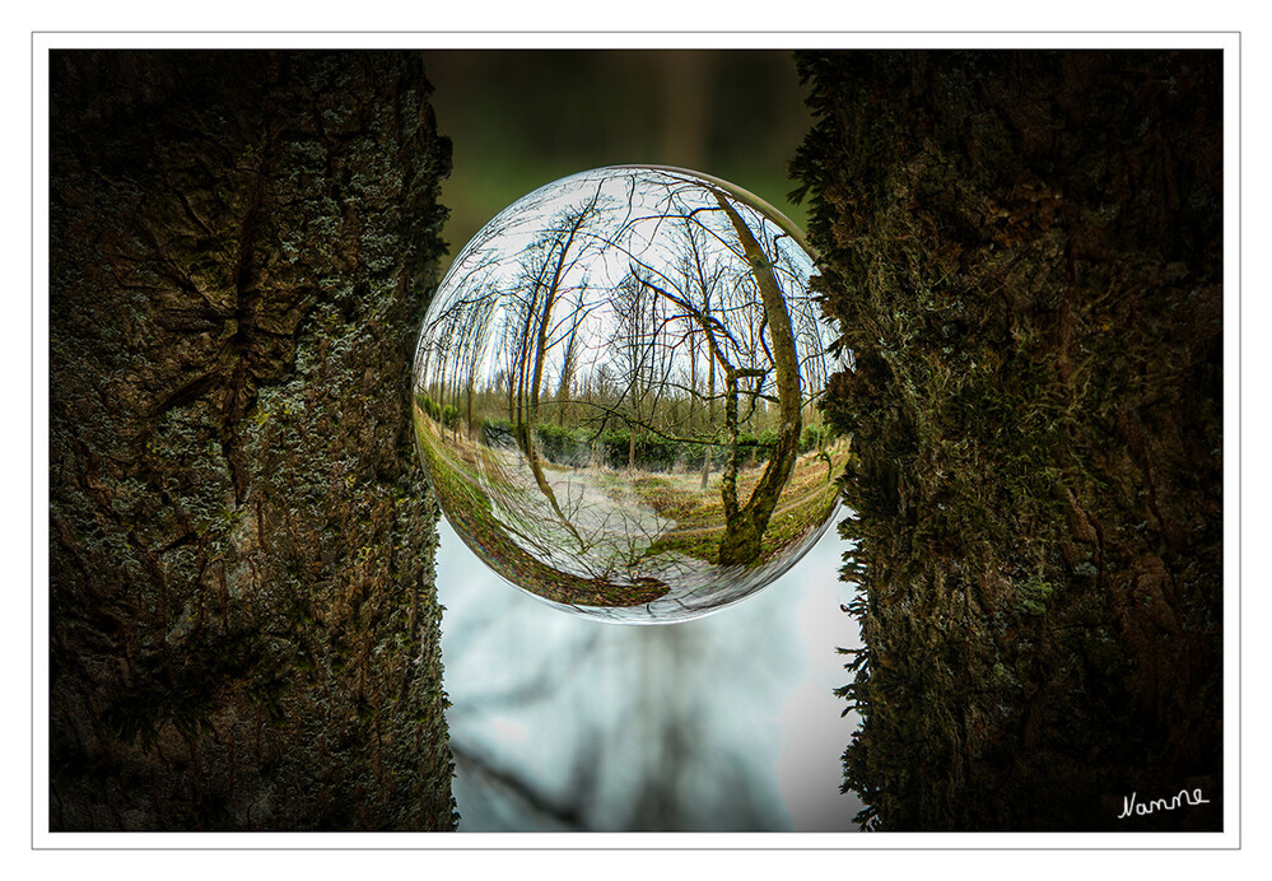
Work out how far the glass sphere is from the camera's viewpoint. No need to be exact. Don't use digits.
Six inches

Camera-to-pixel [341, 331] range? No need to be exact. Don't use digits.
Nine inches

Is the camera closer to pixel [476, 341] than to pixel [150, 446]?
Yes

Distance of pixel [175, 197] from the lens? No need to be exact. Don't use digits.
Eight inches

